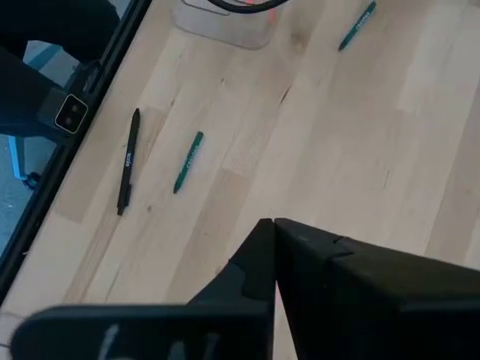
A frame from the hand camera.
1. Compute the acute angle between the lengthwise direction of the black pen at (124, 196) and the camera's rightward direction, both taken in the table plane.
83°
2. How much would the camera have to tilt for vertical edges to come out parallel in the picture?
81°
